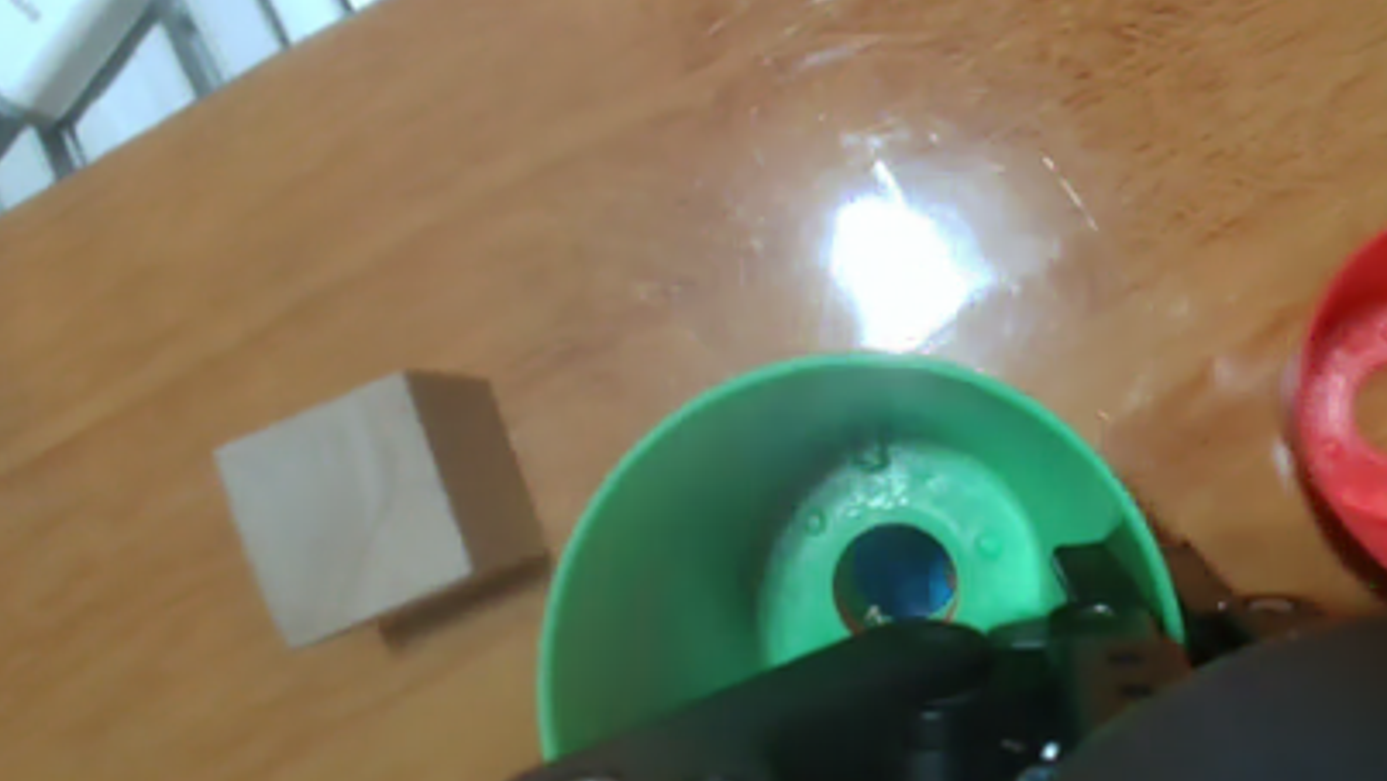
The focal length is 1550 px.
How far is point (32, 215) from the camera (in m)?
0.422
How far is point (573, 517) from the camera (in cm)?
39.5
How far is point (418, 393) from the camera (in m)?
0.354
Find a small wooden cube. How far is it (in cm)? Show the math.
Pixel: (376, 486)
Endpoints: (245, 548), (509, 451)
Size in the image = sqrt((509 - 245)^2 + (548 - 451)^2) = 281 px
Physical size ≈ 6.5 cm
Depth = focal length * physical size / size in the image = 1550 * 6.5 / 281 = 35.9 cm
